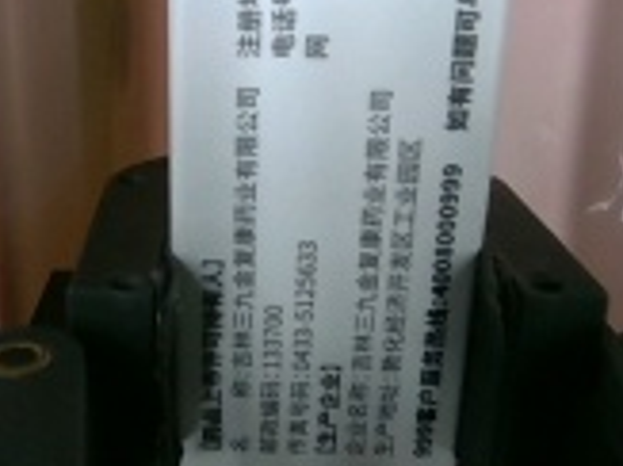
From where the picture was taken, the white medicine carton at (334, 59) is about 8 cm away.
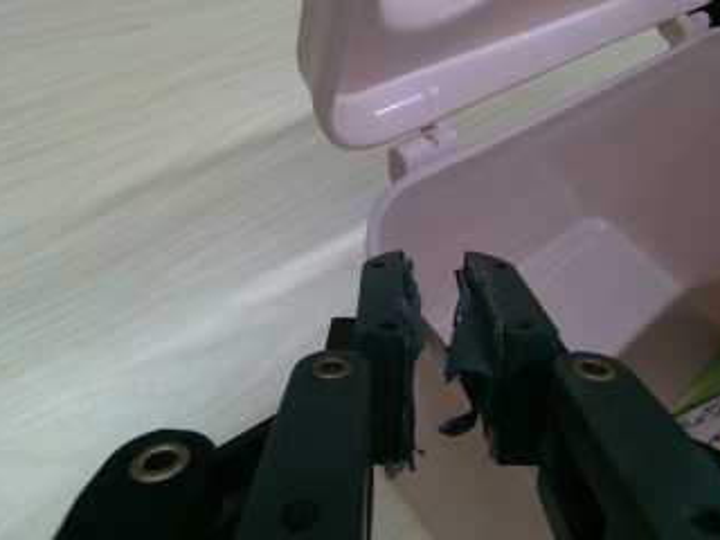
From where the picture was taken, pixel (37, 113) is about 30 cm away.
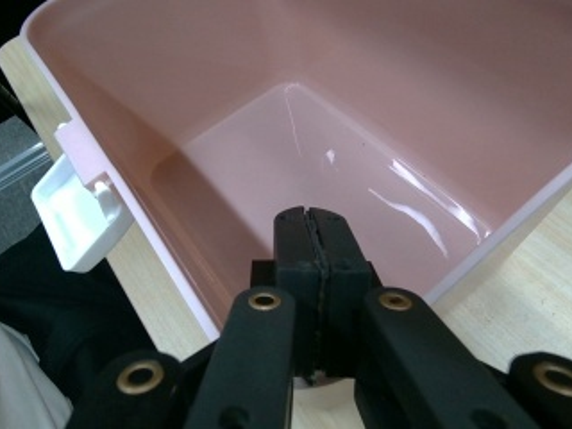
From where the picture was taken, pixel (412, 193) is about 25 cm away.
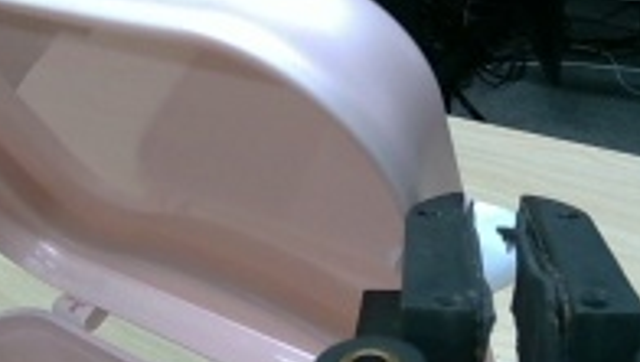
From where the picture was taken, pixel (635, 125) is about 169 cm away.
